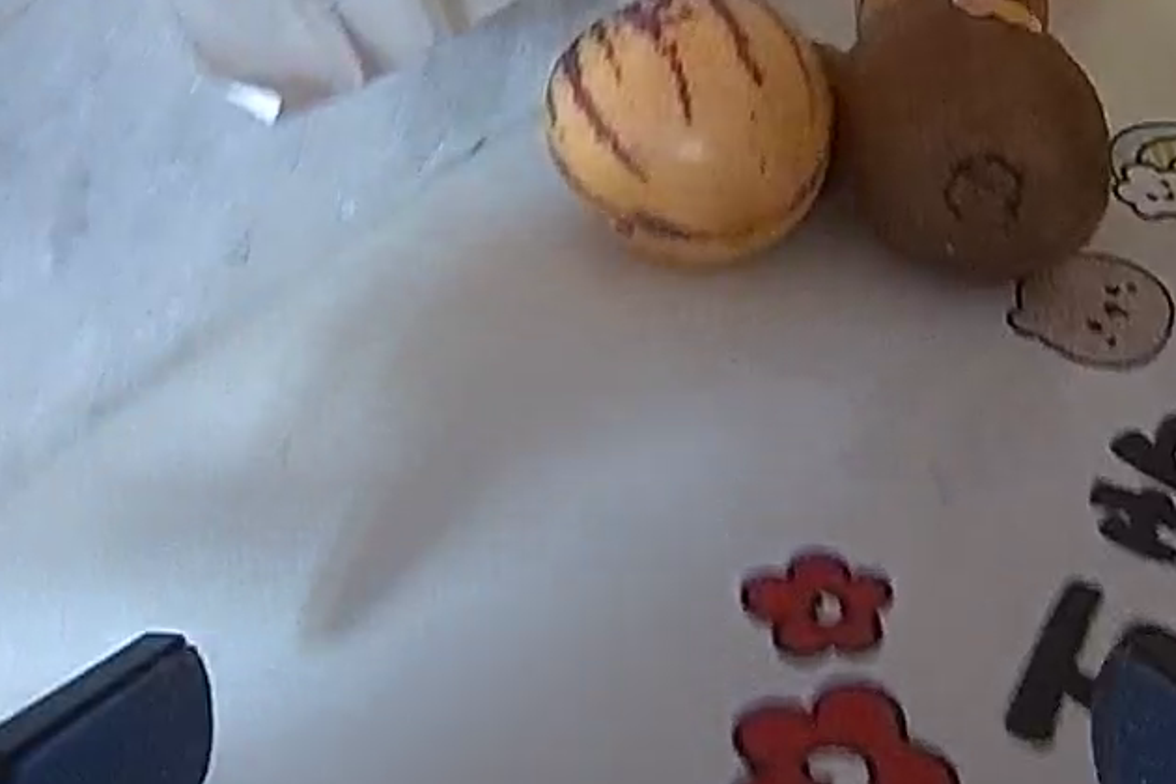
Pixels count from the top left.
Q: how wide the kiwi near <975, 159> is?
A: approximately 53 millimetres
